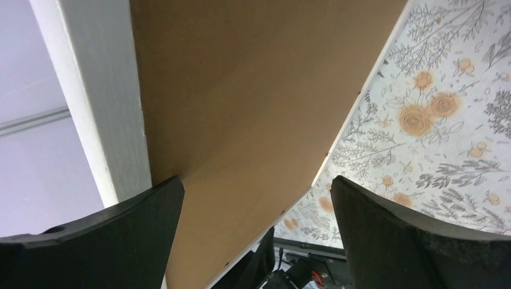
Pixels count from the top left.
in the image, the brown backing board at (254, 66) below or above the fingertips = Above.
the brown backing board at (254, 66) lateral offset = Left by 0.1 centimetres.
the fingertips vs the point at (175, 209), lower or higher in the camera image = Higher.
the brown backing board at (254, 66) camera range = 14.6 centimetres.
